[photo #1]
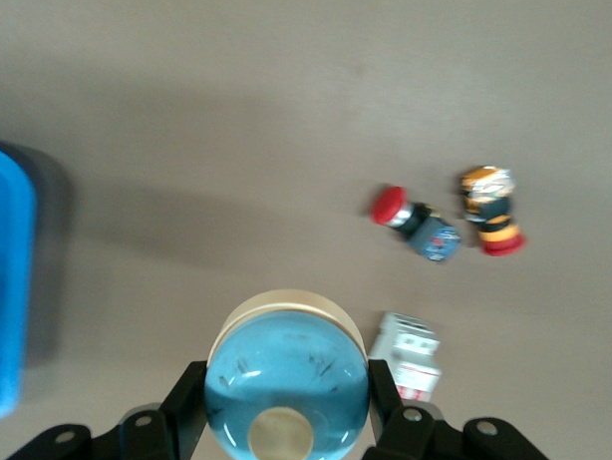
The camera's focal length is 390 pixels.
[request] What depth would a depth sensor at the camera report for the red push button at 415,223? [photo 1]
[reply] I'd say 0.331 m.
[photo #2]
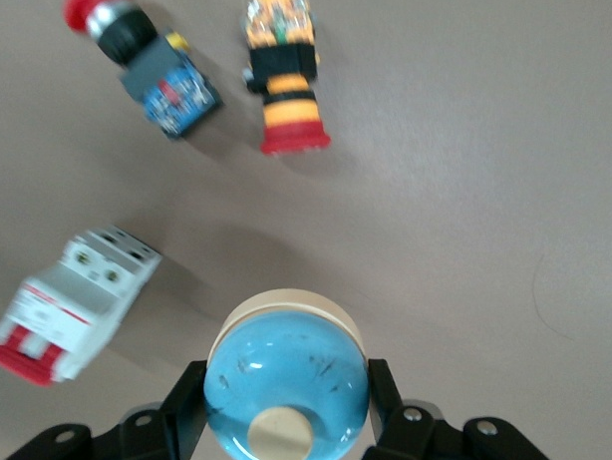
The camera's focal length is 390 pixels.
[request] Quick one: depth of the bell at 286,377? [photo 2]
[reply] Depth: 0.121 m.
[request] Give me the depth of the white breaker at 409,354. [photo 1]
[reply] Maybe 0.351 m.
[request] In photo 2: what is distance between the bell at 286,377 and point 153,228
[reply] Close to 0.156 m.
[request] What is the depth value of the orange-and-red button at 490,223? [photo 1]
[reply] It's about 0.340 m away.
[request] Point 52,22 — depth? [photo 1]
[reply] 0.292 m.
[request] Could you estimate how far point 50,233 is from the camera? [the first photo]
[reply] Point 50,233 sits about 0.343 m away.
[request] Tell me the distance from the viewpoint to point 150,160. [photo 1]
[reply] Close to 0.329 m.
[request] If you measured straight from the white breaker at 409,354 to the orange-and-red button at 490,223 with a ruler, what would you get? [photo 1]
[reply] My estimate is 0.140 m.
